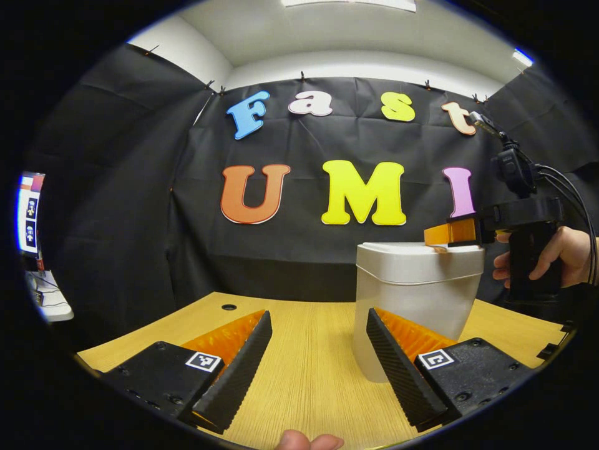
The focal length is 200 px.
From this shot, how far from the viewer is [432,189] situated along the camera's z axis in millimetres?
694

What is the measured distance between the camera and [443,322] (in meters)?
0.206

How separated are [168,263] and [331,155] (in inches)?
34.74

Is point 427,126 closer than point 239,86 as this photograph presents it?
Yes

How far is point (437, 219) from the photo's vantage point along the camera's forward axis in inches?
26.73

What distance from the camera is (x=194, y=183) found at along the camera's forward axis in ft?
2.574

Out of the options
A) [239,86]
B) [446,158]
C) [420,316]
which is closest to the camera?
[420,316]

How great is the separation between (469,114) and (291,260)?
135.2 cm

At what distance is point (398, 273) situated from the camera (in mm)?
218

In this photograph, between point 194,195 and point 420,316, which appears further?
point 194,195

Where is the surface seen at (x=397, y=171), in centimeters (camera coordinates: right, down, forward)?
(39.8, -25.4, 72.3)

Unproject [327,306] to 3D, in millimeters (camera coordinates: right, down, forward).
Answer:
(94, 325, 642)

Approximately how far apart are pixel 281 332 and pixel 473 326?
55.9 centimetres

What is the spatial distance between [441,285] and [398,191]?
0.606 meters

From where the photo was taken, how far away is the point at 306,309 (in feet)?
2.006

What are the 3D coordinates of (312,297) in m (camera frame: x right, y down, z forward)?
(0.045, 0.307, 0.703)

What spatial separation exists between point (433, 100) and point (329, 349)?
137.6 centimetres

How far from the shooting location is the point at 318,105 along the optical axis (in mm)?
822

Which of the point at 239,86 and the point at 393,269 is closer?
the point at 393,269

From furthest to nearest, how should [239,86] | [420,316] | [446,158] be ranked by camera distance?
[239,86] → [446,158] → [420,316]

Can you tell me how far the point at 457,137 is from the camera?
0.686m

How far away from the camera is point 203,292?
0.772 meters

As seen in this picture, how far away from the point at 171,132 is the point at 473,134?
152.9 centimetres
